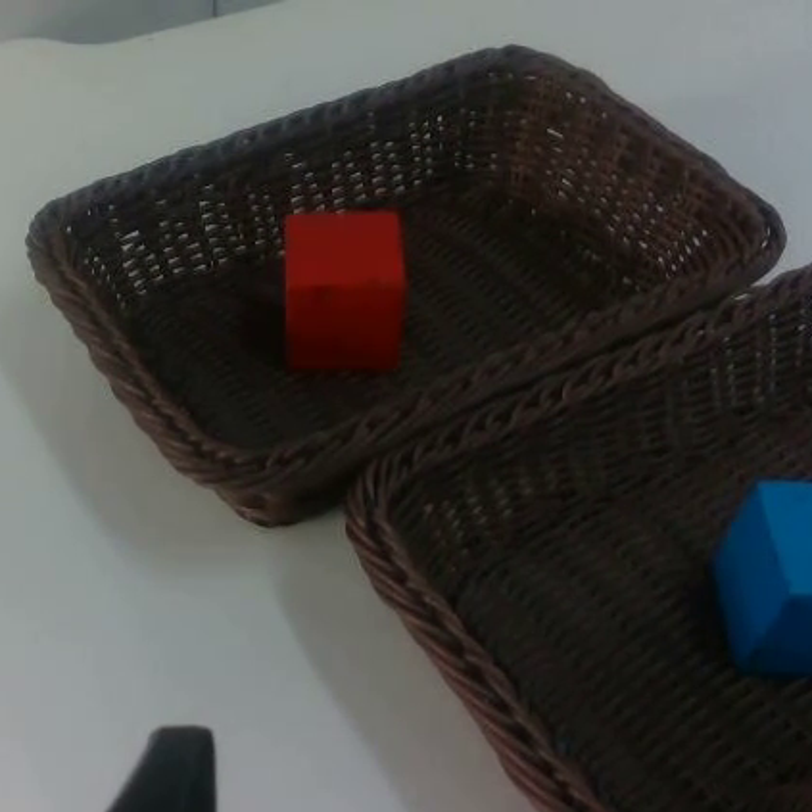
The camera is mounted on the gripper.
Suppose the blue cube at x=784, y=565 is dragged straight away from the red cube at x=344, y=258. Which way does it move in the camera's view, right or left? right
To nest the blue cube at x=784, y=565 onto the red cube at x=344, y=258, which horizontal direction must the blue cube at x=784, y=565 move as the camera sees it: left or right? left
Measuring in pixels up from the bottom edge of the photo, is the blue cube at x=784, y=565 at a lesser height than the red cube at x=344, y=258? yes
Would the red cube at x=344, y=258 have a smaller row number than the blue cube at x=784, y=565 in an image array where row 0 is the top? yes
